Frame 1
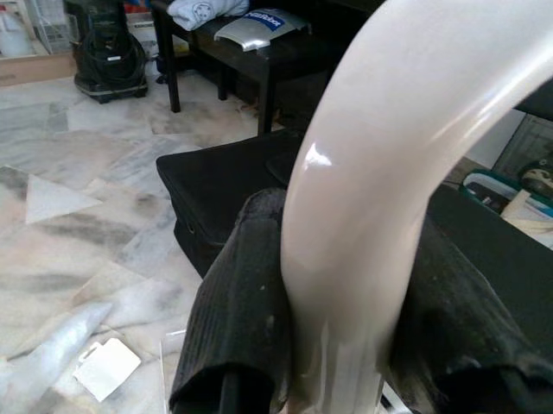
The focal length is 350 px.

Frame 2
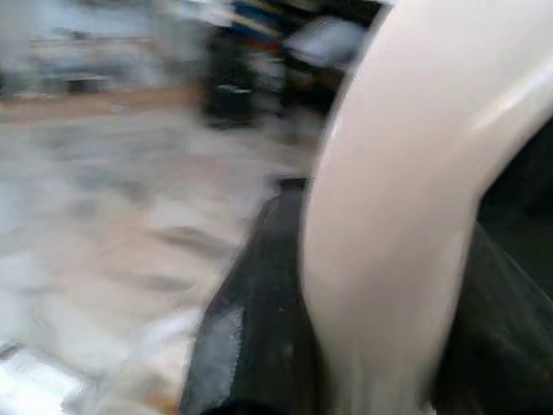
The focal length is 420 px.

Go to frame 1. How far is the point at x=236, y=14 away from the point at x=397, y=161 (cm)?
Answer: 121.9
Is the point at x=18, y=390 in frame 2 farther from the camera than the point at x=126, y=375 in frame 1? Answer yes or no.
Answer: yes
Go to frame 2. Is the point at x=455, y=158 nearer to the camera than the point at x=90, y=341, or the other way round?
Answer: point at x=455, y=158
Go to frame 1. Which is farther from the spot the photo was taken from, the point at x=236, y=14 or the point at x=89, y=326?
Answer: point at x=236, y=14
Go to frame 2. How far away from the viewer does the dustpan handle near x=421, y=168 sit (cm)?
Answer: 7.1
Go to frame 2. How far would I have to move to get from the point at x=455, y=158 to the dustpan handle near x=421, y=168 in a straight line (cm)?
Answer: 0.6
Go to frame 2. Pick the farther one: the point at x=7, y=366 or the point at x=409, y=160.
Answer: point at x=7, y=366
